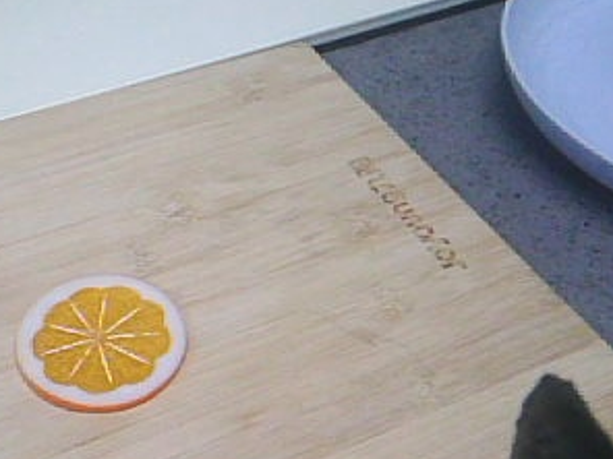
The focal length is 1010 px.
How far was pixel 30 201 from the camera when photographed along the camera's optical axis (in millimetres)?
387

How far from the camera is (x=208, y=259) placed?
0.373 meters

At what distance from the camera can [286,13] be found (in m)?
0.520

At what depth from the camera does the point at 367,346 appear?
350 mm

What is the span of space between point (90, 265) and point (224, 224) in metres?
0.055

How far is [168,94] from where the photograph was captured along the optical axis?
44.4cm

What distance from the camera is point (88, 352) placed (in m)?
0.331

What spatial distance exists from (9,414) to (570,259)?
22.2 centimetres

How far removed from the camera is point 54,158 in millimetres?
406

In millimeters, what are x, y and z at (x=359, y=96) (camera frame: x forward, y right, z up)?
(481, 24, 62)

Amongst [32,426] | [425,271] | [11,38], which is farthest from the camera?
[11,38]

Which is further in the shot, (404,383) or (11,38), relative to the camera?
(11,38)

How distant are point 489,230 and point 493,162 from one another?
67mm

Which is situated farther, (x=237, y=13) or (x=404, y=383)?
(x=237, y=13)

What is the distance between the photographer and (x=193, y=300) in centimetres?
35.8

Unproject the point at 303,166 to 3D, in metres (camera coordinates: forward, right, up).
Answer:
(0.416, -0.001, 0.026)

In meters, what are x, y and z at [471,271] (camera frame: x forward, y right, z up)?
(0.379, 0.060, -0.016)

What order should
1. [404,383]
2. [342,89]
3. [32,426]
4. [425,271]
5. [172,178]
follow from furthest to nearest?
[342,89] → [172,178] → [425,271] → [404,383] → [32,426]

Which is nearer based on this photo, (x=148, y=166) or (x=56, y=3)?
(x=148, y=166)

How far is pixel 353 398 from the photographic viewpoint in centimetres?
33.4

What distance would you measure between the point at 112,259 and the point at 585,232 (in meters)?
0.189

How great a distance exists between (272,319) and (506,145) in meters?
0.161

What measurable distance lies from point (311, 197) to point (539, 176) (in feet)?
0.351
